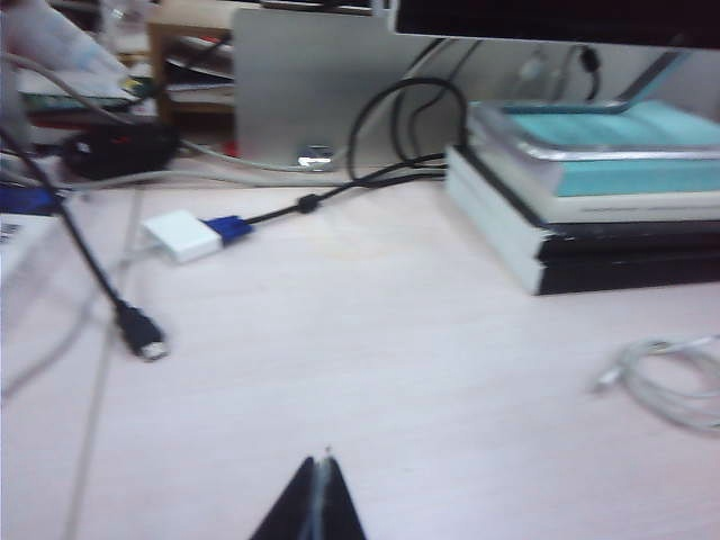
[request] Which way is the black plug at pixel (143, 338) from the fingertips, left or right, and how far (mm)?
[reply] Left by 135 mm.
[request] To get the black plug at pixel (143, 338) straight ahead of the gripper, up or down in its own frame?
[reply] Down.
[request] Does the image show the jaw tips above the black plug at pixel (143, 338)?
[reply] No.
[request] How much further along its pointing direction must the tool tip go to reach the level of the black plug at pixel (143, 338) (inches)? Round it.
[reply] 8 in.
